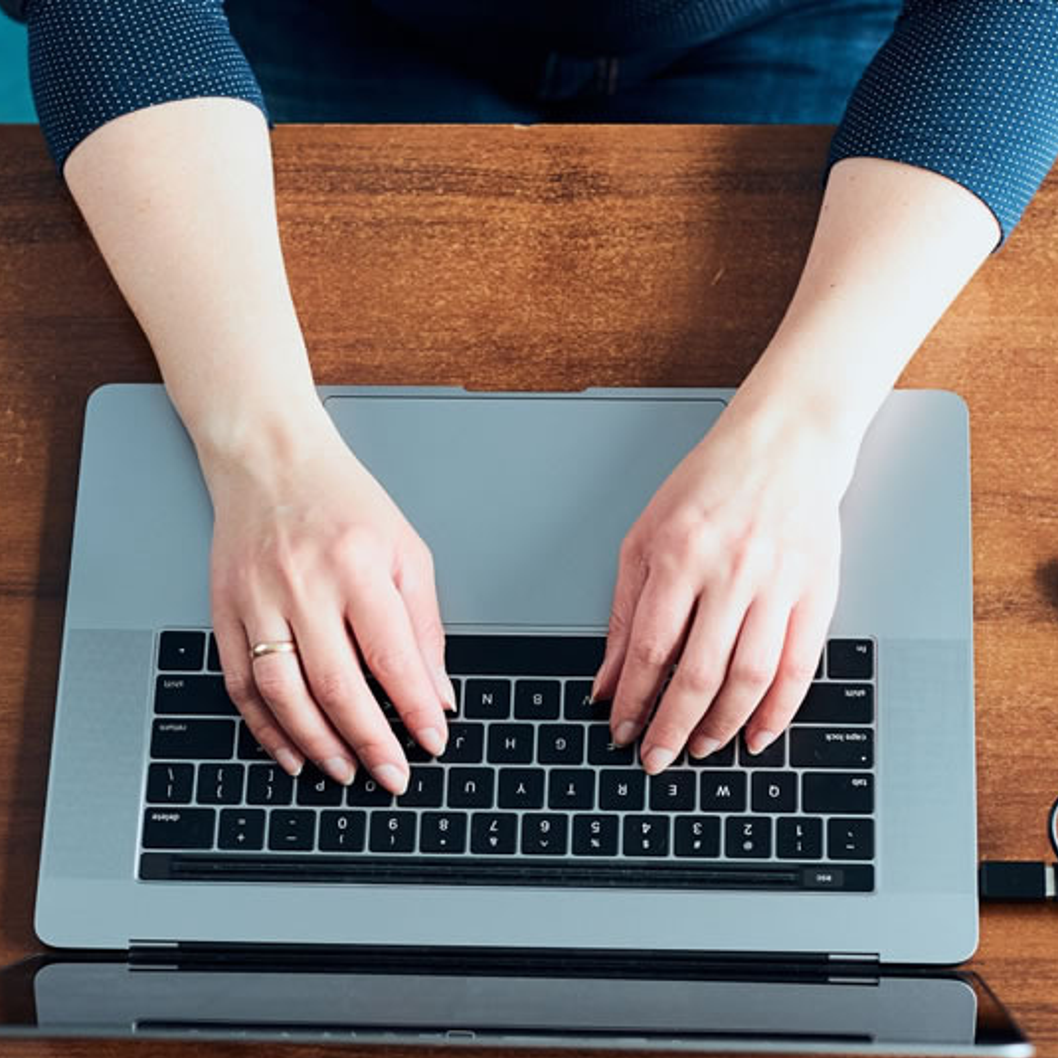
- the laptop located at <515, 774> vs the laptop keyboard located at <519, 788> bigger: laptop
- camera depth of the laptop located at <515, 774> (metres): 0.81
